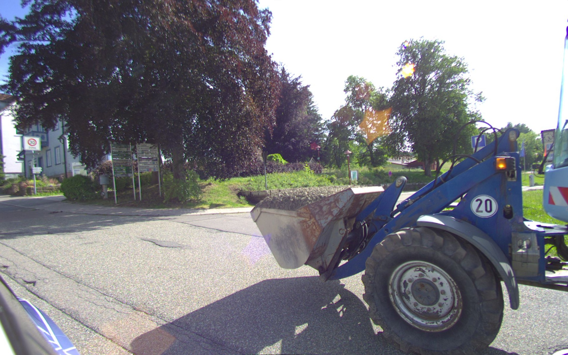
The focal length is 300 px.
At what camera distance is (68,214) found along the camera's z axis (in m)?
11.5

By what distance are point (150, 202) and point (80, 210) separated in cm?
274

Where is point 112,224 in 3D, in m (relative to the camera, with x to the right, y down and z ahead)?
(-5.10, 1.44, 9.03)

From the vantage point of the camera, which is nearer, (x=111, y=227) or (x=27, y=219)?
(x=111, y=227)

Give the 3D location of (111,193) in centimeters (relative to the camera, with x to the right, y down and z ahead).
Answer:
(-926, 93, 1631)

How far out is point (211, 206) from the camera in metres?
13.8

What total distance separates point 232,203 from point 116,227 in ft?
21.6

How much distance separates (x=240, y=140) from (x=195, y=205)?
12.0ft

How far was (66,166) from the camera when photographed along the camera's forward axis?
78.1 feet

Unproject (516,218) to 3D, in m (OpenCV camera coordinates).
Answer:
(1.94, 0.33, 2.41)

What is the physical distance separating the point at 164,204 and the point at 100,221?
376 cm

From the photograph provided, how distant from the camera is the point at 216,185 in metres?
17.4

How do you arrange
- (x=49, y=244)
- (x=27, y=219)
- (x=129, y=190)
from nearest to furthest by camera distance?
(x=49, y=244)
(x=27, y=219)
(x=129, y=190)

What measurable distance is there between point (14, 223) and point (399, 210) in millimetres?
11769

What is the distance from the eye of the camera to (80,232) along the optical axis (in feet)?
26.2

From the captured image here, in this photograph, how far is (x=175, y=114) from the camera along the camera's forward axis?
466 inches

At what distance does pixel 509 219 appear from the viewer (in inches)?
96.0

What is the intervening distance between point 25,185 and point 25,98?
339 inches

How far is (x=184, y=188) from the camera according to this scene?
13789 mm

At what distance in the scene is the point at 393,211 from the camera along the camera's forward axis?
11.0 ft

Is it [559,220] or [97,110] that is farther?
[97,110]

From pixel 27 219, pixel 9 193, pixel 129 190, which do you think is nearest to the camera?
pixel 27 219

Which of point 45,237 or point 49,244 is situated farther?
point 45,237
